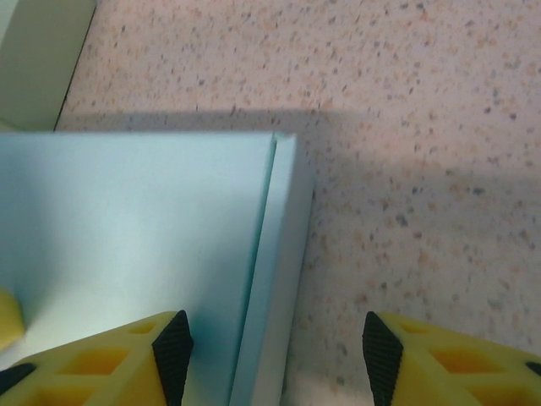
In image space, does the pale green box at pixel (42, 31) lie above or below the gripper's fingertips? Above.
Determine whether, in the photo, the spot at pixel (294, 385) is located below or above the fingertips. Below.
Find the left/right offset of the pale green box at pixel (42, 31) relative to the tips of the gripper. Left: 13.5cm.
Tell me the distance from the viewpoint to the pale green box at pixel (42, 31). 19.1cm.
